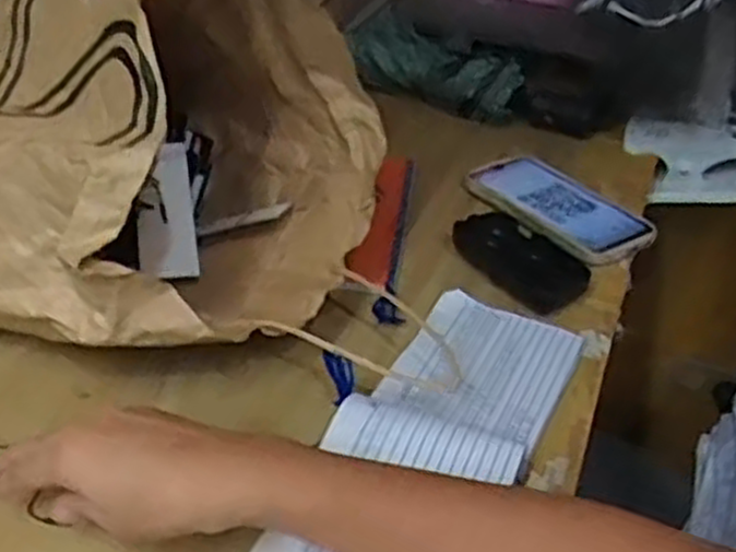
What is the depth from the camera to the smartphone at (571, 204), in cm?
71.0
